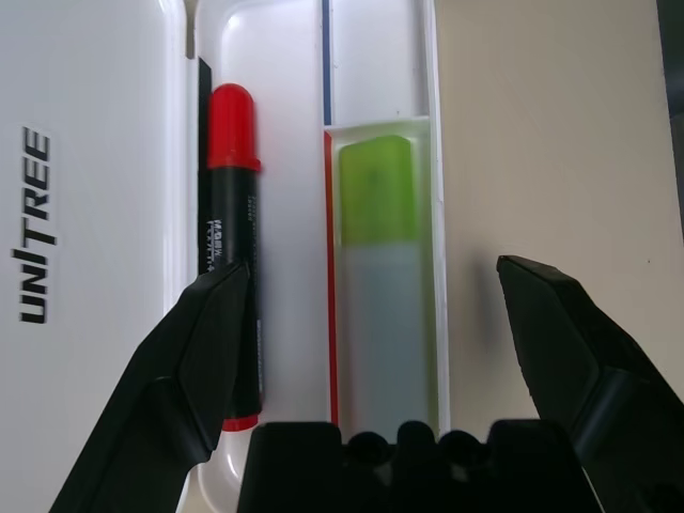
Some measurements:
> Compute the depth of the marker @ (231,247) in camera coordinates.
14.5 centimetres
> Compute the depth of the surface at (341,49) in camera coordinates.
15.5 centimetres
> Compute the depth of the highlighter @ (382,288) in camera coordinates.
14.0 centimetres
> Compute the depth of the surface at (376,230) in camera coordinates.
13.9 centimetres
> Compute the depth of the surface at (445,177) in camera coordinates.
14.8 centimetres
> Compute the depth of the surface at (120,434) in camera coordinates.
6.6 centimetres
